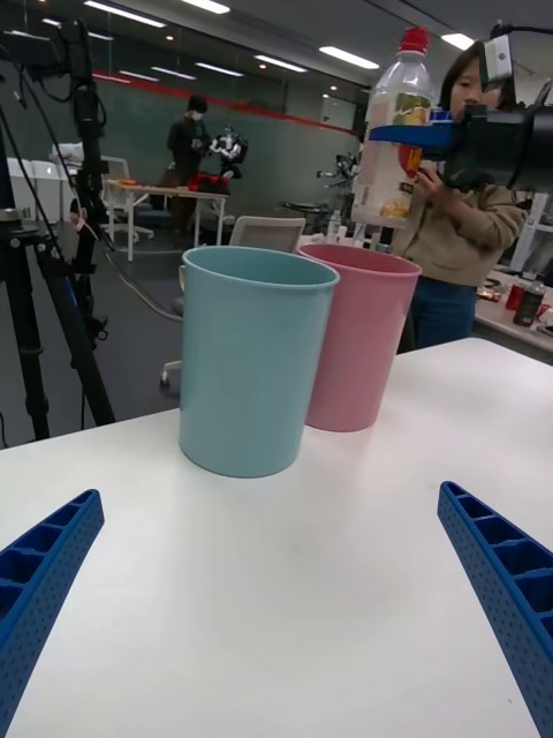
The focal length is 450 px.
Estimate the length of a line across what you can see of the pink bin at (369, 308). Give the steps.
True size: about 23.6 cm
Edge pixels: (360, 249), (360, 429)
Apparent size = 429 - 249 = 180 px
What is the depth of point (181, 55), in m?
4.852
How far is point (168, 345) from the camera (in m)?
2.865
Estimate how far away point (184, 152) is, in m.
4.238
